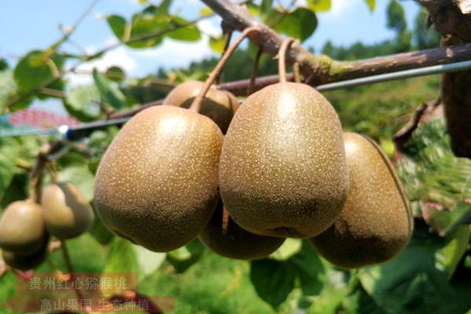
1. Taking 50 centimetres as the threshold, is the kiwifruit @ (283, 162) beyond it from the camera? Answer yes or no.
no
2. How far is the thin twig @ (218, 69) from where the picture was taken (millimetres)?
Around 352 millimetres.
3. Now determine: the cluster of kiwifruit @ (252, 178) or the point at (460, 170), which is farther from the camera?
The more distant is the point at (460, 170).
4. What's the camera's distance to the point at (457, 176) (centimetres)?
Its depth is about 39.6 centimetres.
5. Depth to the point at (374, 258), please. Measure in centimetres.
Maybe 33.9 centimetres.
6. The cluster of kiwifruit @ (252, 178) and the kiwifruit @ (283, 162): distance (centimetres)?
~1.4 centimetres
